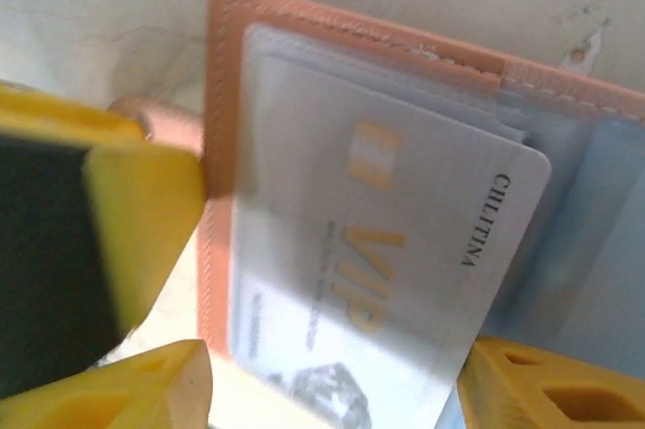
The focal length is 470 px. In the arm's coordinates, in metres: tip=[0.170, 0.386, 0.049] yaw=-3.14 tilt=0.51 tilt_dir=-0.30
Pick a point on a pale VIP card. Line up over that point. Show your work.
Pale VIP card: pixel (383, 212)
Where the gripper would land: (359, 332)
Error right in the picture ≈ 0.005 m
Error up in the picture ≈ 0.029 m
Picture right, in the arm's axes = (cos(yaw), sin(yaw)) = (cos(-3.14), sin(-3.14)) = (-1.000, -0.002)
Picture up, in the arm's axes = (-sin(yaw), cos(yaw)) = (0.002, -1.000)
Move = error right * picture right + error up * picture up = 0.005 * (-1.000, -0.002) + 0.029 * (0.002, -1.000) = (-0.005, -0.029) m
New position = tip + move = (0.170, 0.386) + (-0.005, -0.029) = (0.165, 0.357) m
Distance to move = sqrt((-0.005)^2 + (-0.029)^2) = 0.029 m
Lined up to begin with (within 0.02 m)? 0.029 >= 0.02, so no
